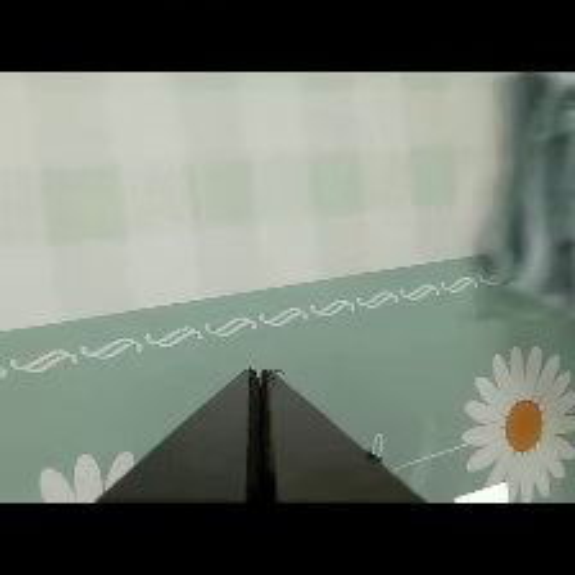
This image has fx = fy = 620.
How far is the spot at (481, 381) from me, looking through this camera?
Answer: 434 mm
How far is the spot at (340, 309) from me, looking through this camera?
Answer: 379 mm
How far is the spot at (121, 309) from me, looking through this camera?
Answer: 320 mm
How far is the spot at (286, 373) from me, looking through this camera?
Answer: 362 mm
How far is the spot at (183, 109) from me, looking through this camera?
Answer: 331 mm
